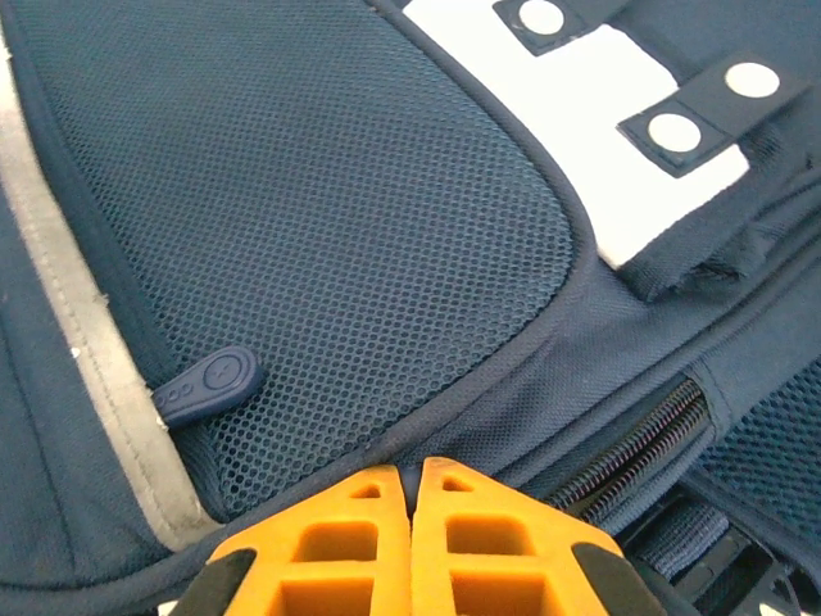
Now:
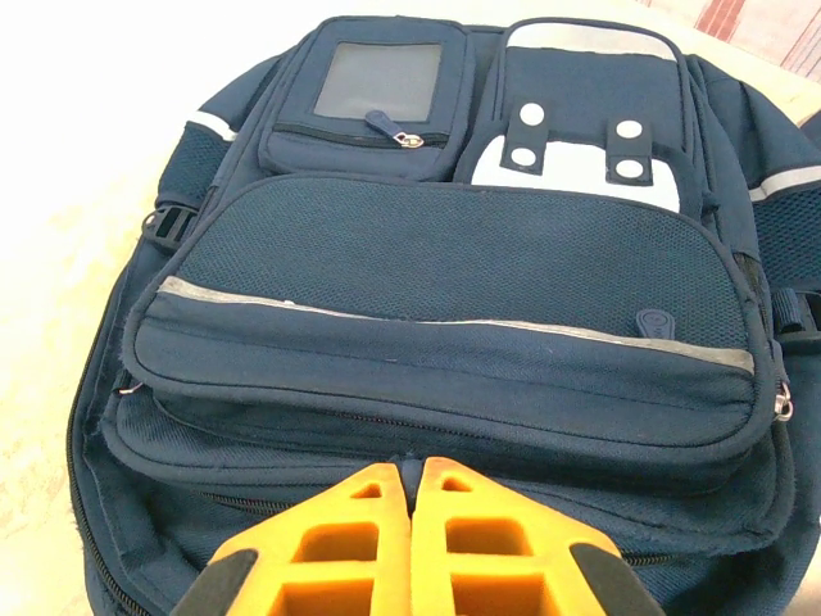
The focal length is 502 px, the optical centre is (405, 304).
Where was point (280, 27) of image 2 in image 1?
out of view
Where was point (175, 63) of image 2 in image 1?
out of view
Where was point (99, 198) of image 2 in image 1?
out of view
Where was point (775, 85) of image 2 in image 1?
out of view
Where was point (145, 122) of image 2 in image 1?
out of view
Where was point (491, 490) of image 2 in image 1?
on the gripper
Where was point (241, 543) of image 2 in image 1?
on the gripper
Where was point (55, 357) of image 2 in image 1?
out of view
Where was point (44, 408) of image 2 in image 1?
out of view
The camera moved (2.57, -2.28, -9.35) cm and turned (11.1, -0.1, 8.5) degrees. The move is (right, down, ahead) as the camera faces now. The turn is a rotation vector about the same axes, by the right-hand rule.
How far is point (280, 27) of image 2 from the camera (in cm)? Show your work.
In image 1: out of view, so can't triangulate
Depth ≈ 49.3 cm
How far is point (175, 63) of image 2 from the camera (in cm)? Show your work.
In image 1: out of view, so can't triangulate
Depth ≈ 44.3 cm
